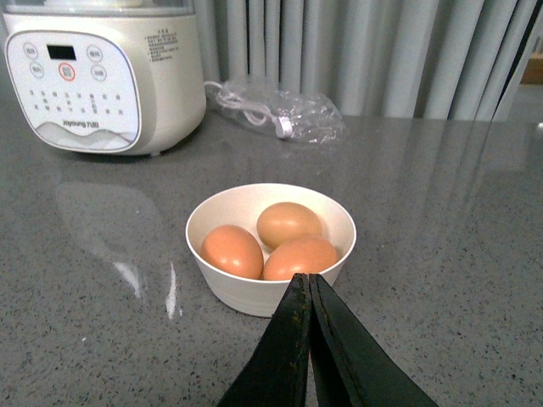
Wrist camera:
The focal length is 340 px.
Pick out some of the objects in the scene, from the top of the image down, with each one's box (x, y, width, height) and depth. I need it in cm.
white electric cooker: [2, 0, 203, 154], 35.9 cm
clear plastic bag: [205, 76, 141, 68], 55.7 cm
white power cable: [204, 81, 89, 57], 55.0 cm
white bowl: [186, 183, 170, 134], 28.2 cm
brown egg: [257, 202, 65, 47], 25.6 cm
brown egg: [200, 225, 64, 54], 22.3 cm
brown egg: [262, 236, 76, 45], 21.6 cm

